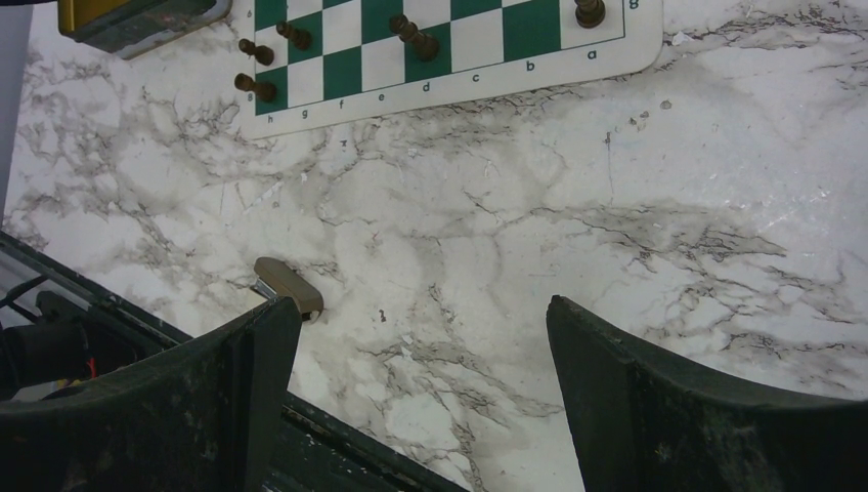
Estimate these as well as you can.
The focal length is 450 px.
<question>How far into the scene is the board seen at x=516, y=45, counting from the camera?
(a) 11.4 inches (b) 23.1 inches</question>
<answer>a</answer>
<question>I'm aiming for the board: left or right from here?
(a) right (b) left</question>
<answer>a</answer>
<question>Where does the small dark brown pawn seen at x=299, y=36 sit, left or right, with respect to the gripper?
(a) right (b) left</question>
<answer>b</answer>
